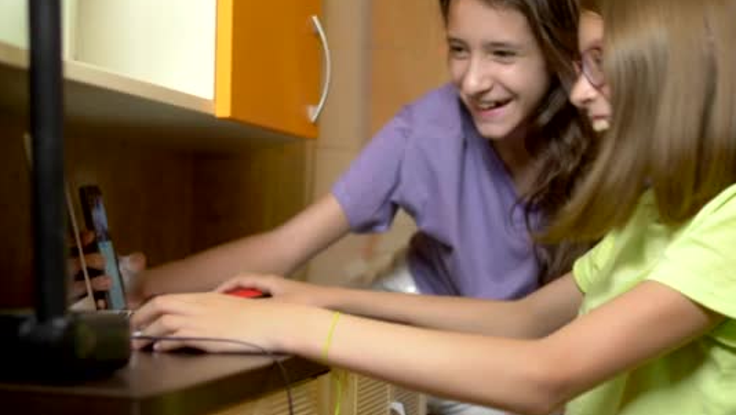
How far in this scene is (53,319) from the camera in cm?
50

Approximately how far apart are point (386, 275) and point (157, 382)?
37.4 inches

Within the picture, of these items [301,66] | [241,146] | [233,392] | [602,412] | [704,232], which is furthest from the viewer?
[241,146]

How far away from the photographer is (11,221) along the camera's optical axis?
1106 millimetres

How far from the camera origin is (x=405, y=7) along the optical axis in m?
1.78

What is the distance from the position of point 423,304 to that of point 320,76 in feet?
1.51

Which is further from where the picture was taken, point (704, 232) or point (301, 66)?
point (301, 66)

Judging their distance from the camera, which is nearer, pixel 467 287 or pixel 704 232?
pixel 704 232

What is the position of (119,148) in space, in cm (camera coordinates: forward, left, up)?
(135, 39, 9)

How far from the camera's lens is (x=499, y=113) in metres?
1.29

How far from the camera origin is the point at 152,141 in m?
1.36

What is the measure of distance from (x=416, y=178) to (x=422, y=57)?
506 millimetres

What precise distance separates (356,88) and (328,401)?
104 centimetres

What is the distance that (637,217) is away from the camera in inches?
35.8

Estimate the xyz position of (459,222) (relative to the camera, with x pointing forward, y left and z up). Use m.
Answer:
(1.35, -0.14, -0.02)

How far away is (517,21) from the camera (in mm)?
1238

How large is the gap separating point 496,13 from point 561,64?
0.12 m

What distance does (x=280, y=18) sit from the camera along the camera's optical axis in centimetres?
118

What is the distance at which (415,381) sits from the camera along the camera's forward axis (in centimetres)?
69

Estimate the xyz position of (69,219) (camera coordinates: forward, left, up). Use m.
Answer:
(0.94, 0.33, -0.01)

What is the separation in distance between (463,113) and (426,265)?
27 cm

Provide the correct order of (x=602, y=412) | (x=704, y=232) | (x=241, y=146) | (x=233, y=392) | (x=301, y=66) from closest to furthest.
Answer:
1. (x=233, y=392)
2. (x=704, y=232)
3. (x=602, y=412)
4. (x=301, y=66)
5. (x=241, y=146)

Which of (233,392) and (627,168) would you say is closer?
(233,392)
